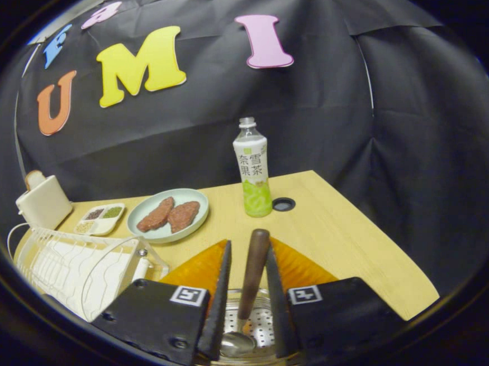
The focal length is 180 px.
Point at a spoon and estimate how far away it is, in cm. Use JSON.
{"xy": [255, 266], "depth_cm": 11.1}
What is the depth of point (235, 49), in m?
0.479
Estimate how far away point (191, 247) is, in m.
0.283
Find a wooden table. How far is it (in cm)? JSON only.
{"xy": [350, 249], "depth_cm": 23.3}
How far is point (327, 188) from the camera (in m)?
0.440
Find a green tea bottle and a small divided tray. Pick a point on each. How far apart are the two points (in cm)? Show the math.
Green tea bottle: pixel (252, 171), depth: about 32.0 cm
Small divided tray: pixel (99, 218), depth: about 35.0 cm
Difference in the image plane: about 44.9 cm
Depth difference = 35.0 - 32.0 = 3.0 cm
Straight-line distance = sqrt(difference in the image plane^2 + depth difference^2) = sqrt(44.9^2 + 3.0^2) = 45.0 cm
